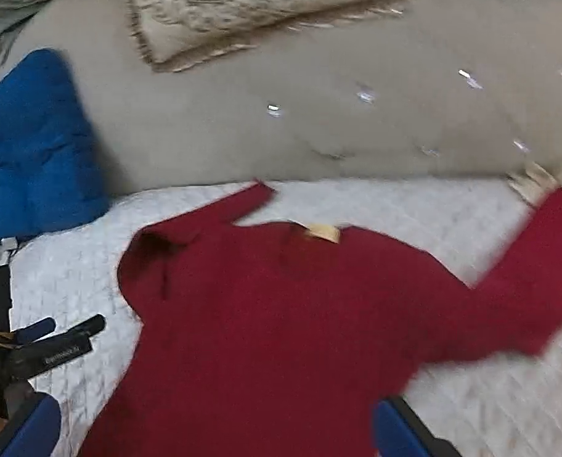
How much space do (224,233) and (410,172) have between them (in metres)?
0.314

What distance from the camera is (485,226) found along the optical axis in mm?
458

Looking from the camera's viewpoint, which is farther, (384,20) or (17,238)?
(17,238)

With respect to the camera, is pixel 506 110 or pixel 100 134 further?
pixel 100 134

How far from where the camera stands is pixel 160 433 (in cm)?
32.2

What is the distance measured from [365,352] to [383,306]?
6.2 cm

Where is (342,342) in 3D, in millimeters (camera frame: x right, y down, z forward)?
(65, 113, 369)

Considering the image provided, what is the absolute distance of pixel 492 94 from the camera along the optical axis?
45.9cm

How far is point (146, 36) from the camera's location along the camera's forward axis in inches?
22.93

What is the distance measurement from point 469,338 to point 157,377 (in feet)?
1.098

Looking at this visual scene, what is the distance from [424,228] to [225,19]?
421 mm

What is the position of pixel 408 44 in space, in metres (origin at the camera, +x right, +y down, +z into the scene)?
(0.189, -0.264, 0.475)

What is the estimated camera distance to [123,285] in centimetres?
49.3

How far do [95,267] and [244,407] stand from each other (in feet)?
1.449

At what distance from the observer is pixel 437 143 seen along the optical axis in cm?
53.8

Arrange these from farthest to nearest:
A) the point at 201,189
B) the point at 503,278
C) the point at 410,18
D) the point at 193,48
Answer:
1. the point at 201,189
2. the point at 193,48
3. the point at 410,18
4. the point at 503,278

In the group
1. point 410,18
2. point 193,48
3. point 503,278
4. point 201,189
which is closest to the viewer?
point 503,278

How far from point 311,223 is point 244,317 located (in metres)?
0.185

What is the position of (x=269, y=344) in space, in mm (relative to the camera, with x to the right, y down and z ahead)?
(-11, 123, 391)

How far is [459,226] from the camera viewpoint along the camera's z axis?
1.540 feet

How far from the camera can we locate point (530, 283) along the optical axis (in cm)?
34.1

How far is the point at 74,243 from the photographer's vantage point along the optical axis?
72.7 centimetres

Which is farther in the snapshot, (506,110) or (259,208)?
(259,208)
